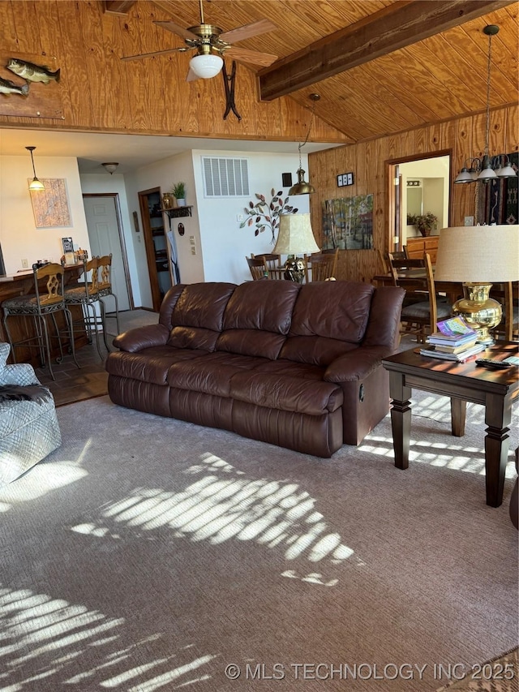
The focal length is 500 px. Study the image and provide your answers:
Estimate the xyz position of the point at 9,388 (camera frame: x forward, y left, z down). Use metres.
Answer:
(3.19, 1.60, 0.28)

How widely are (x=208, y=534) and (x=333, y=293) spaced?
192cm

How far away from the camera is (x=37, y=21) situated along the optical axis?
4594 mm

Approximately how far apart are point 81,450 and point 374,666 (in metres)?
2.37

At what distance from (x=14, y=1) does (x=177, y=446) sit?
424 centimetres

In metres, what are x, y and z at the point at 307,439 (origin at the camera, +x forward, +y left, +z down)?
(2.95, -0.29, 0.55)

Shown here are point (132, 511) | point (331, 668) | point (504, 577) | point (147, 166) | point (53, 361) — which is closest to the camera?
point (331, 668)

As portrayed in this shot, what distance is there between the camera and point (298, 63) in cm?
556

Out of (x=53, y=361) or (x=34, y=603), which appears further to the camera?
(x=53, y=361)

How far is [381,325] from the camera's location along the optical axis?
10.8 ft

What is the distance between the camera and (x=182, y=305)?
4.40 meters

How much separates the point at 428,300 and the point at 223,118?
10.4 ft

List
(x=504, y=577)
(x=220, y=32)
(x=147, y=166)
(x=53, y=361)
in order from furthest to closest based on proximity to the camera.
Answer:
(x=147, y=166) → (x=53, y=361) → (x=220, y=32) → (x=504, y=577)

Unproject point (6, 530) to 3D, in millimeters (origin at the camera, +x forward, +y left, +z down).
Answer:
(2486, 1268, 921)

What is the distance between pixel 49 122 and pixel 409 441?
4.34 metres

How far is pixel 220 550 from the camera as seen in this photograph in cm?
221

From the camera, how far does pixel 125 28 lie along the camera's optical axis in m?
5.13

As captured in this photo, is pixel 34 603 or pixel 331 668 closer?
pixel 331 668

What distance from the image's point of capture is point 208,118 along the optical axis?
5727 millimetres

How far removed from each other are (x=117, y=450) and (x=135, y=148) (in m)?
4.35

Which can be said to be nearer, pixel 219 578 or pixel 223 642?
pixel 223 642

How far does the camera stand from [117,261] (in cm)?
892

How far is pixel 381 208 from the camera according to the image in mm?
6938
